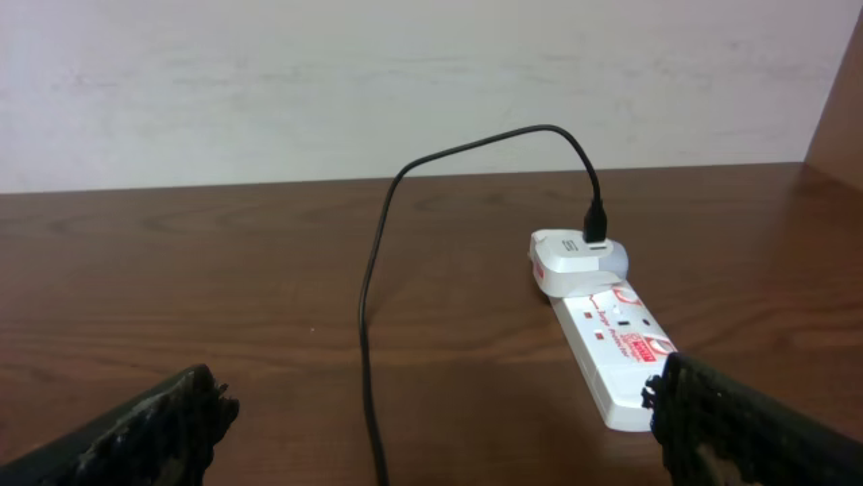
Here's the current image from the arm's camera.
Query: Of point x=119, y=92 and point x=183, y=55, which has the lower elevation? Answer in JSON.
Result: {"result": "point x=119, y=92"}
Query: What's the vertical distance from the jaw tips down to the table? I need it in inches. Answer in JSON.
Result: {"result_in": 6.5}
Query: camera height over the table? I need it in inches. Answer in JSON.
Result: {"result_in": 9.6}
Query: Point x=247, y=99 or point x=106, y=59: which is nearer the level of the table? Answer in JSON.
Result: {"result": "point x=247, y=99"}
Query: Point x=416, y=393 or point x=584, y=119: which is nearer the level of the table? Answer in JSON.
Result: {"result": "point x=416, y=393"}
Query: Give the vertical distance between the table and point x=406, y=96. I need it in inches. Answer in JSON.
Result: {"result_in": 4.4}
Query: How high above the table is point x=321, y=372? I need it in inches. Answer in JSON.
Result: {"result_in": 0.0}
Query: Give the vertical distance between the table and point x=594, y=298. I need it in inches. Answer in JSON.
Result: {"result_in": 1.0}
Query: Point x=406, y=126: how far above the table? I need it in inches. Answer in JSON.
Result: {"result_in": 2.8}
